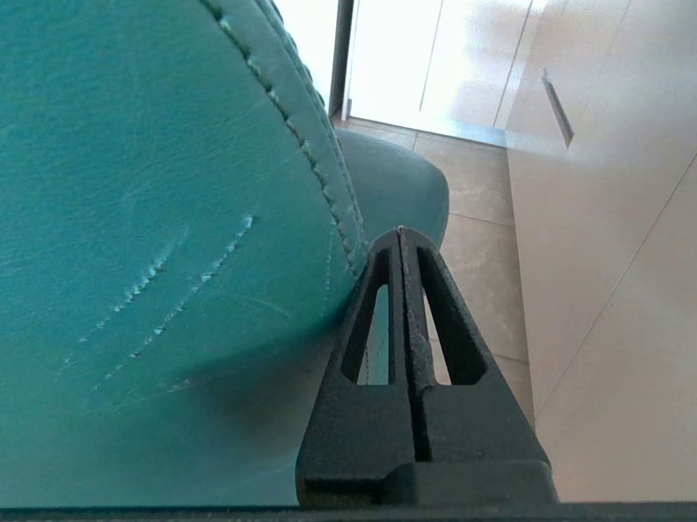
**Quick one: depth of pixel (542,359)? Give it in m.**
Around 0.985 m

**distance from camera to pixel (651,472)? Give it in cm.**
Around 55.0 cm

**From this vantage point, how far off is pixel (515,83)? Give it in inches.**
Around 67.1 in

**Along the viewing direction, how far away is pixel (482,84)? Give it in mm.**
Around 1760 mm

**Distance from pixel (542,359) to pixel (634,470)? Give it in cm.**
Around 40.1 cm

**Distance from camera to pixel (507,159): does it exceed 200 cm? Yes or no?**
No

